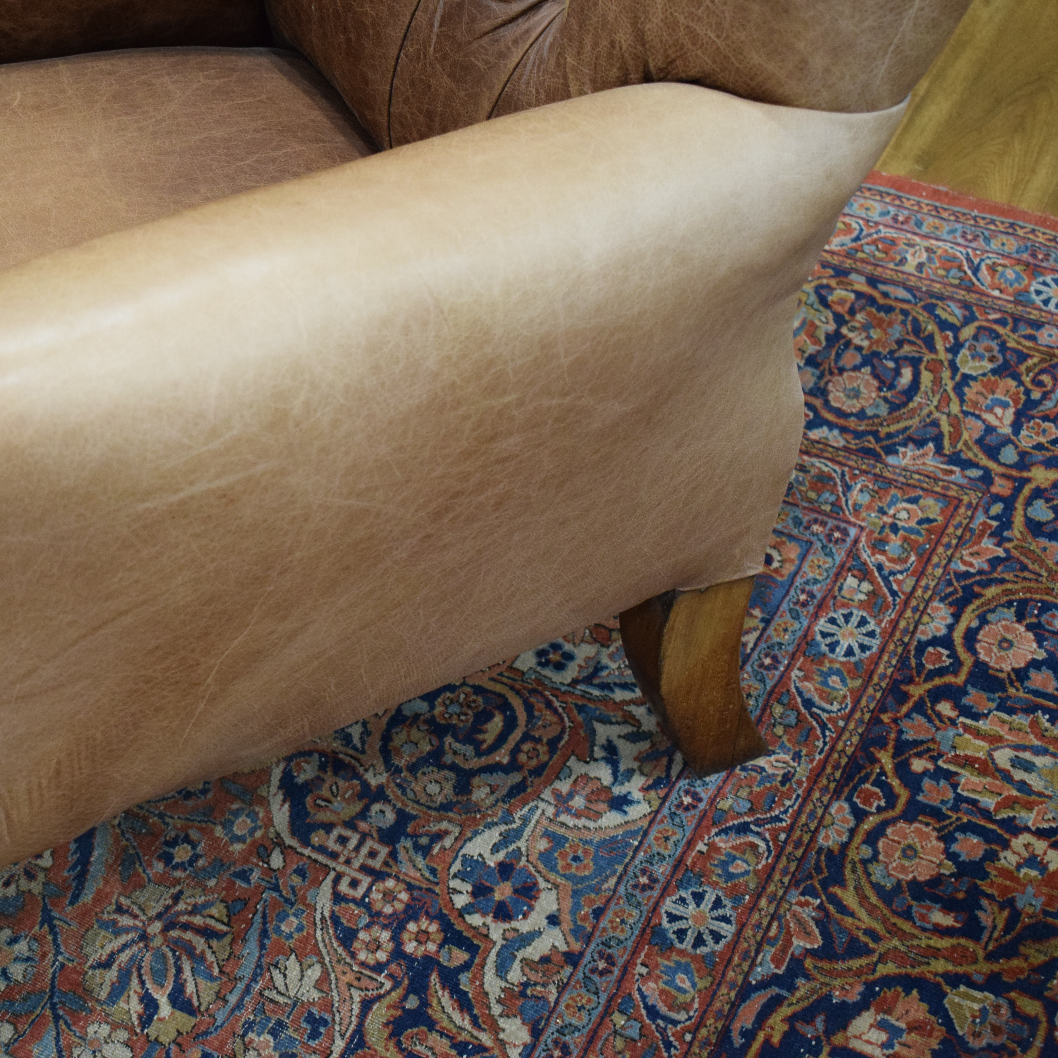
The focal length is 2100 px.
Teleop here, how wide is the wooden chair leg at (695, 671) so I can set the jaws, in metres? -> 0.07 meters.
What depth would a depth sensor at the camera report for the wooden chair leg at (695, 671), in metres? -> 1.47 meters.
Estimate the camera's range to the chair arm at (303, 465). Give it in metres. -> 1.08 meters.
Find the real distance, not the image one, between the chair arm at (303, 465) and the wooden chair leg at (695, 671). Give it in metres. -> 0.49 meters.
